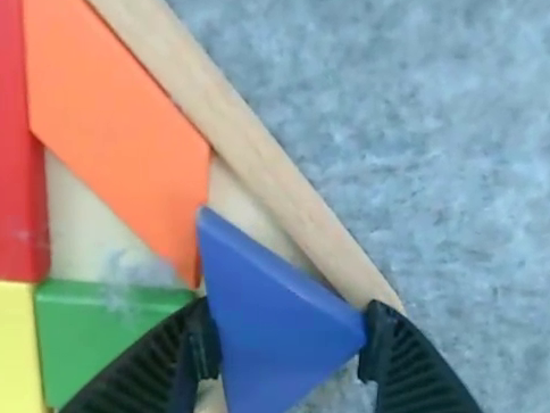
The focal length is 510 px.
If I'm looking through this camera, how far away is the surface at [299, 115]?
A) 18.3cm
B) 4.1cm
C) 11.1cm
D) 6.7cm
C
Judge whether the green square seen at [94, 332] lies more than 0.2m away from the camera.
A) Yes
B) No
B
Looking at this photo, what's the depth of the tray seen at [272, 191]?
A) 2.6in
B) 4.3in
B
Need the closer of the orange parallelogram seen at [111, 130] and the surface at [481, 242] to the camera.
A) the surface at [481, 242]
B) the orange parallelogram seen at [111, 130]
B
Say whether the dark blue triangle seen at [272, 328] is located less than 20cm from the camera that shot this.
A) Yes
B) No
A
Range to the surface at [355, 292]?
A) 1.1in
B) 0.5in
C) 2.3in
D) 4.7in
D
